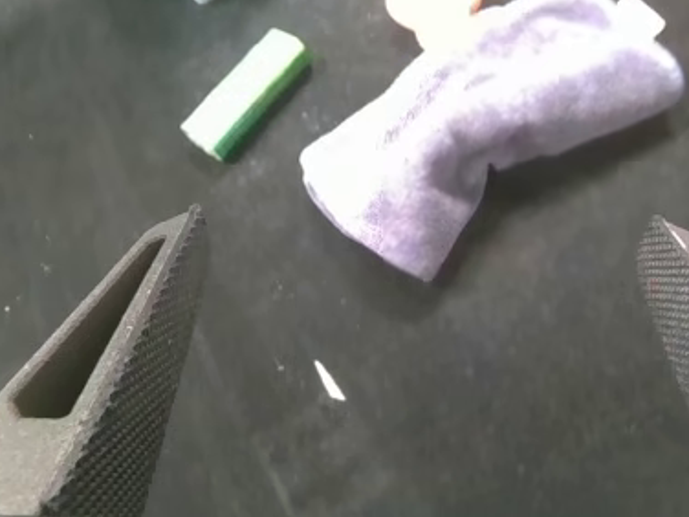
[request] Between point column 220, row 325 and point column 11, row 76, how much farther out is the latter?
[reply] The gap is 140 mm.
[request] Give the range difference of point column 37, row 109 relative to point column 587, row 505.
[reply] 199 mm, approximately.
[request] As seen in the photo, which lies farther from the camera: point column 127, row 81 or point column 609, row 369?
[reply] It would be point column 127, row 81.
[request] Depth to the towel @ column 492, row 112, please.
[reply] That's 249 mm.
[request] How far would I have to move to get from point column 37, row 109 to the towel @ column 492, row 112 in a straight line?
[reply] ~320 mm
[request] Point column 449, row 312 is how far from the camera?
[reply] It's about 266 mm away.
